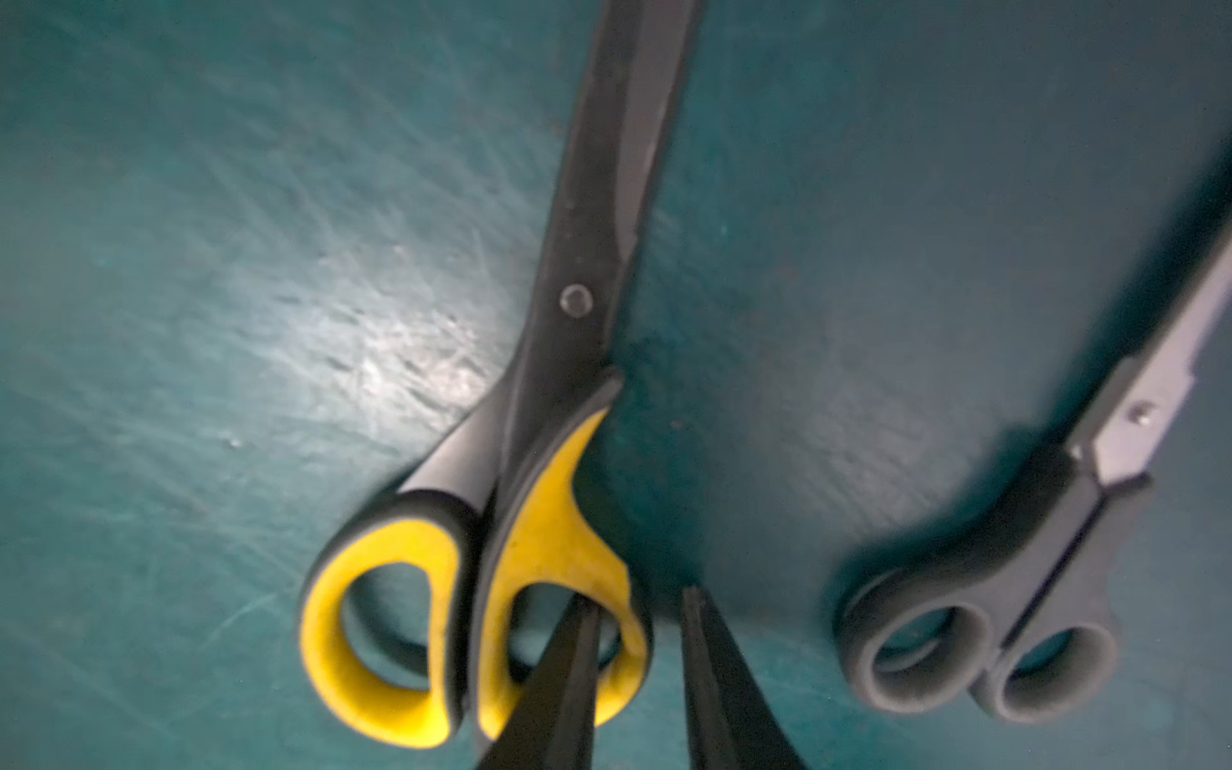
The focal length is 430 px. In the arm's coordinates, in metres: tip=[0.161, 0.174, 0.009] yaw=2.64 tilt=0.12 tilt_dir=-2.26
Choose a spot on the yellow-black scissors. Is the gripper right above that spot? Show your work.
Yellow-black scissors: pixel (573, 299)
Where the gripper would land: (619, 628)
Error right in the picture ≈ -0.008 m
Error up in the picture ≈ 0.067 m
Picture right, in the arm's axes = (cos(yaw), sin(yaw)) = (cos(2.64), sin(2.64)) = (-0.877, 0.481)
Picture up, in the arm's axes = (-sin(yaw), cos(yaw)) = (-0.481, -0.877)
Move = error right × picture right + error up × picture up = -0.008 × (-0.877, 0.481) + 0.067 × (-0.481, -0.877) = (-0.025, -0.063) m
Goal = tip + move = (0.161, 0.174) + (-0.025, -0.063) = (0.136, 0.111) m
Length of the move = √((-0.025)² + (-0.063)²) = 0.068 m
Lined up (within 0.02 m)? 0.068 ≥ 0.02, so no
